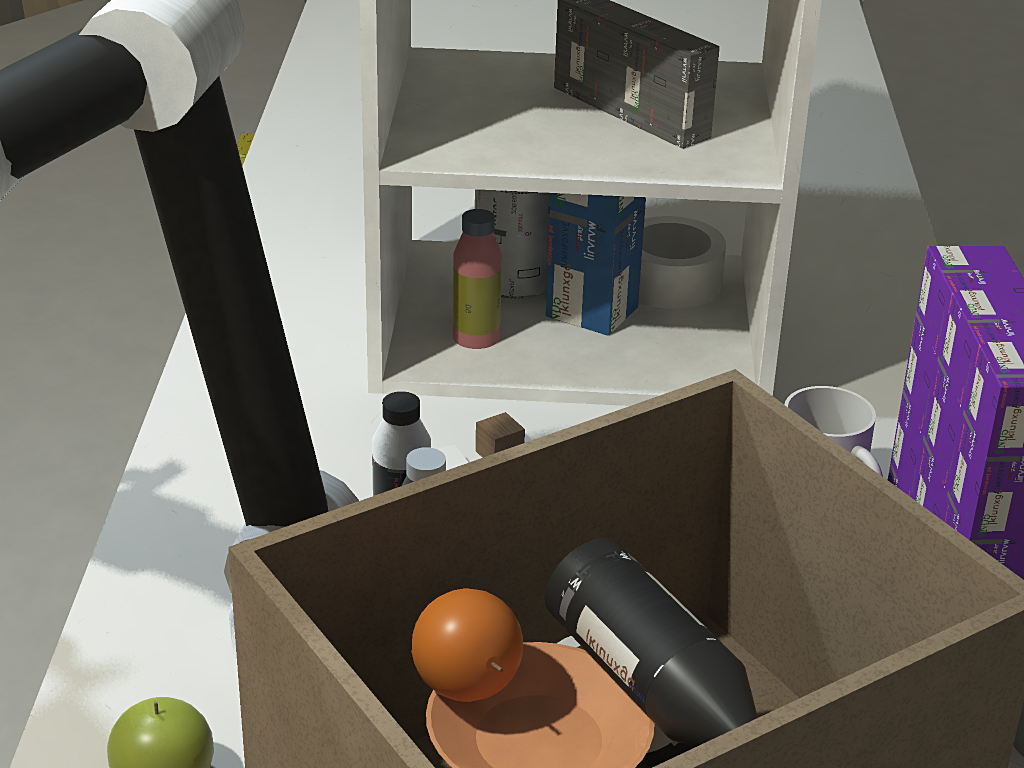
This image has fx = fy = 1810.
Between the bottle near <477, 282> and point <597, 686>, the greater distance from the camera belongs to the bottle near <477, 282>.
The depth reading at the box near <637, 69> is 1.60 m.
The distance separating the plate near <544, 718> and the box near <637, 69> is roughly 0.67 m.
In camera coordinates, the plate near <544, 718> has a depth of 1.14 m.
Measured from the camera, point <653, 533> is 1.32 m away.
